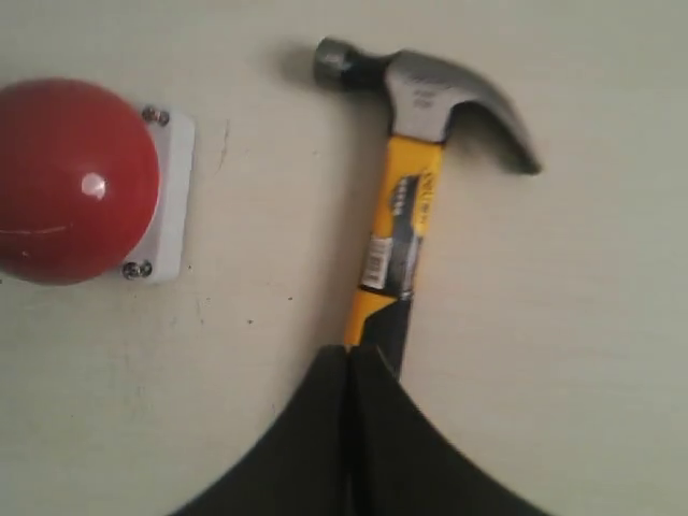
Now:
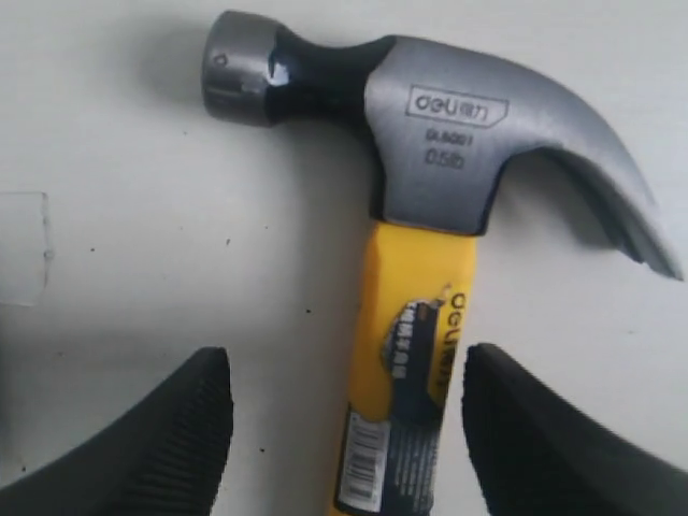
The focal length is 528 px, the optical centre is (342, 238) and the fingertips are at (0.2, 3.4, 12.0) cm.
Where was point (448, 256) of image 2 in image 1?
[425, 153]
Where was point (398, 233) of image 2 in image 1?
[400, 141]
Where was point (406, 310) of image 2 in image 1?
[402, 179]
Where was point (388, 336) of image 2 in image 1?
[392, 193]
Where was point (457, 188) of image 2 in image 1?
[429, 118]
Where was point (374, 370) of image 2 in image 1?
[384, 211]
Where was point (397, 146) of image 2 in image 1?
[399, 98]
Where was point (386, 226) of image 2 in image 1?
[394, 137]
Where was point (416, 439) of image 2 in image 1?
[404, 250]
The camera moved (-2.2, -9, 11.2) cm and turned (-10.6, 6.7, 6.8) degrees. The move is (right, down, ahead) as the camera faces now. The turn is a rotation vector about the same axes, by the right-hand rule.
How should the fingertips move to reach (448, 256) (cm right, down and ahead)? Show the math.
In image 1: (425, 153)
Lens distortion: small
With the camera's turn undone = (425, 153) rotated by (10.6, -6.7, -6.8) degrees = (348, 44)
Disparity in y = 44 - 256 = -212 px
Pixels from centre = 44 - 238 = -194 px
Depth = (focal length · move down - pixels from centre · move ahead) / disparity = (528 · (-9) - (-194) · 11.2) / (-212) = (-4752 - (-2172.8)) / (-212) = -2579.2 / (-212) = 12.2 cm
Right of the camera = (x - centre x) · depth / focal length = (448 - 342) · 12.2 / 528 = 2.4 cm
Down from the camera = (y - centre y) · depth / focal length = (256 - 238) · 12.2 / 528 = 0.4 cm
From the fingertips = (right, down, depth) - fingertips = (2.4, 0.4, 12.2) - (0.2, 3.4, 12.0) = (2.2, -3.0, 0.2) cm
Between the fingers? no
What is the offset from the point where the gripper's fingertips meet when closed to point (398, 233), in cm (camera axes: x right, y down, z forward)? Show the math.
In image 1: (400, 141)
Lens distortion: small
With the camera's turn undone = (400, 141) rotated by (10.6, -6.7, -6.8) degrees = (321, 33)
Disparity in y = 33 - 233 = -200 px
Pixels from centre = 33 - 238 = -205 px
Depth = (focal length · move down - pixels from centre · move ahead) / disparity = (528 · (-9) - (-205) · 11.2) / (-200) = (-4752 - (-2296)) / (-200) = -2456 / (-200) = 12.3 cm
Right of the camera = (x - centre x) · depth / focal length = (398 - 342) · 12.3 / 528 = 1.3 cm
Down from the camera = (y - centre y) · depth / focal length = (233 - 238) · 12.3 / 528 = -0.1 cm
From the fingertips = (right, down, depth) - fingertips = (1.3, -0.1, 12.3) - (0.2, 3.4, 12.0) = (1.1, -3.5, 0.3) cm
Between the fingers? no
